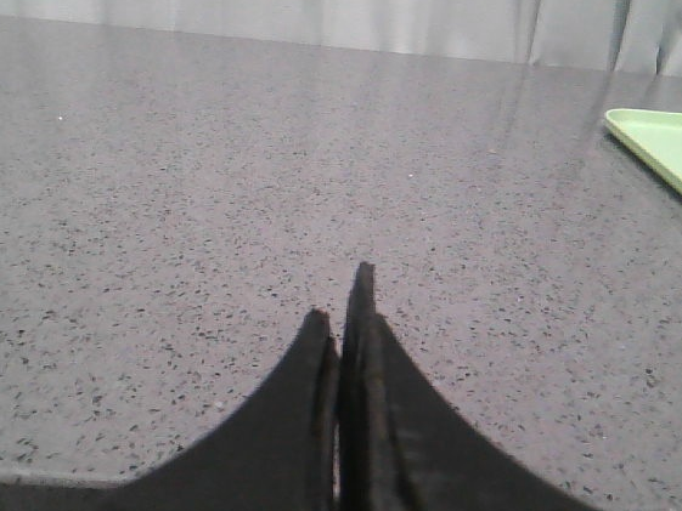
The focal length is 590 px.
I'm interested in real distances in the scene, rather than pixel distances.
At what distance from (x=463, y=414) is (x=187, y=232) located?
0.17 meters

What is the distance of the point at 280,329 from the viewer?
0.24 meters

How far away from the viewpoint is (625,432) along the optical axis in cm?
21.0

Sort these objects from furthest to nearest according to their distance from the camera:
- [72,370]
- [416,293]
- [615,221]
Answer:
[615,221] → [416,293] → [72,370]

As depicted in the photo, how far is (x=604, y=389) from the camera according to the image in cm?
22.8

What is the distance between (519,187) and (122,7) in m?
0.57

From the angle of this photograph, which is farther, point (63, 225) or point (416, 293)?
point (63, 225)

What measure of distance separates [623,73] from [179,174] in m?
0.63

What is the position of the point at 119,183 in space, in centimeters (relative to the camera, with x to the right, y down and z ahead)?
(-12.8, -4.2, 34.7)

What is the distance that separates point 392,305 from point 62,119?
30.6 centimetres

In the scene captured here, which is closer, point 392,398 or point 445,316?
point 392,398

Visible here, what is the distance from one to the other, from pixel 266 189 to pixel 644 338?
21.4 cm

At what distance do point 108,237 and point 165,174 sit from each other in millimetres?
80

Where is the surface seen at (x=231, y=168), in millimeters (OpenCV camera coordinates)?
(-70, -56, 381)

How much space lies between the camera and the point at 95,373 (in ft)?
0.70

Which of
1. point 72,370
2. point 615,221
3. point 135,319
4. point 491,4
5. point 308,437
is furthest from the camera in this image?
point 491,4

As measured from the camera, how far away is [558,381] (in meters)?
0.23

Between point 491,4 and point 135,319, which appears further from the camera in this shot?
point 491,4

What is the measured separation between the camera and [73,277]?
26.3 centimetres

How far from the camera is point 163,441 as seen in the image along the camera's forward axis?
0.19m

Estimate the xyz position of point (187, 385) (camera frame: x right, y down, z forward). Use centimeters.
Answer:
(-5.3, 4.5, 21.3)

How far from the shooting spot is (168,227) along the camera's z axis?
1.010 ft

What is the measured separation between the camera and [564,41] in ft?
2.41
